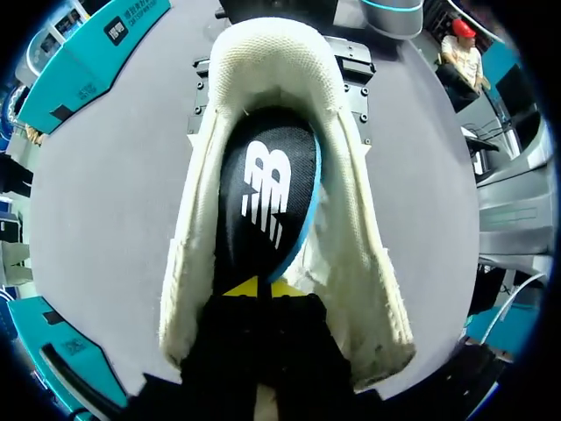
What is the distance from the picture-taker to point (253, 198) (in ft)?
0.31

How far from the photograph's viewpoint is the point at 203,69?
0.10 metres

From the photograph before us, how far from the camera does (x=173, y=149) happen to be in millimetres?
156

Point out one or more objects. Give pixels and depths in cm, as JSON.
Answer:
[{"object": "black insole", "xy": [264, 188], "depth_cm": 9.2}]

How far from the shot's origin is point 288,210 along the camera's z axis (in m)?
0.09

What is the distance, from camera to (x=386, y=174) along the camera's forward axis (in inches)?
6.14

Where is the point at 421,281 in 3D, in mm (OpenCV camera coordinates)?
(165, 79, 146)

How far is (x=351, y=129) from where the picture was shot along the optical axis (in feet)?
0.21

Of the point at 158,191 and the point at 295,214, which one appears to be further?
the point at 158,191

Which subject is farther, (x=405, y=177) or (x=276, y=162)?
(x=405, y=177)

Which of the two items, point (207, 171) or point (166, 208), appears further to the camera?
point (166, 208)

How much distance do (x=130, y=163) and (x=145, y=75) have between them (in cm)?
14.8

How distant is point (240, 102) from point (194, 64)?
85mm

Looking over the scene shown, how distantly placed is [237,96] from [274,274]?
3.63 inches

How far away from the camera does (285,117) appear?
90mm

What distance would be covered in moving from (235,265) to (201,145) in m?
0.07

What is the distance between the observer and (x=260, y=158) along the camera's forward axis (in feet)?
0.30

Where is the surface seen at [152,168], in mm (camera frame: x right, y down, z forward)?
(-120, -41, 154)
